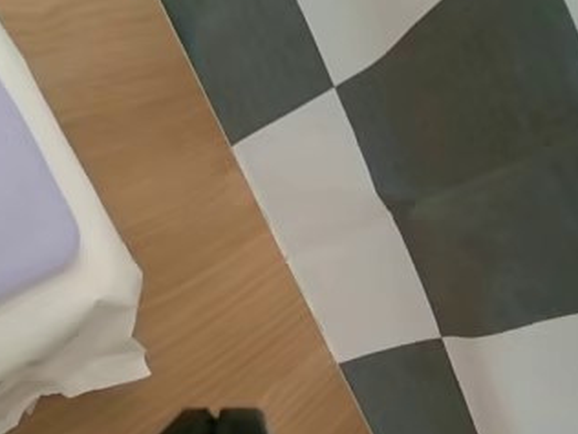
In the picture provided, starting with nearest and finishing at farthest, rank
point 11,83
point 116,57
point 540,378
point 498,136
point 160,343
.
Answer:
point 11,83 < point 498,136 < point 540,378 < point 160,343 < point 116,57

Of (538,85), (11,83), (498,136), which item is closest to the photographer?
(11,83)

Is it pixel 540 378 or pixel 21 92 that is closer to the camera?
pixel 21 92

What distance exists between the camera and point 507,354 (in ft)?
1.195

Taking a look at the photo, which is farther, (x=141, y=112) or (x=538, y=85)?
(x=141, y=112)

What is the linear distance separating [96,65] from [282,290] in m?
0.176

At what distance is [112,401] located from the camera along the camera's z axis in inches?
13.88

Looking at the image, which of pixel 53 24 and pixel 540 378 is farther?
pixel 53 24

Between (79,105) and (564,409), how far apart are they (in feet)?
0.989

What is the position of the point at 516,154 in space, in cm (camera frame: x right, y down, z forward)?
(10.3, -2.8, 31.8)

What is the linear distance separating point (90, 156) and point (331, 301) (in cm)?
17.2

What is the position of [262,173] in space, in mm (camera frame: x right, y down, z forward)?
(-17, -28, 453)

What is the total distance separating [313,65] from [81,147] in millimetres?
138

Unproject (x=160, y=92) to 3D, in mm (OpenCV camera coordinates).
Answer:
(-78, -75, 434)

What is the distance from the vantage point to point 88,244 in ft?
0.939

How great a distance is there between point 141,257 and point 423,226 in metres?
0.155

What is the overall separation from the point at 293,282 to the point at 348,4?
0.177 m

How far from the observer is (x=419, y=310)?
0.408 meters

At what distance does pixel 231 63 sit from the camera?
0.444 meters

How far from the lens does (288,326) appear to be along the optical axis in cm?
44.7

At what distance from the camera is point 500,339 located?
0.364 m

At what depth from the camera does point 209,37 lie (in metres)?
0.447

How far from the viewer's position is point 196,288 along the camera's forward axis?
409 mm
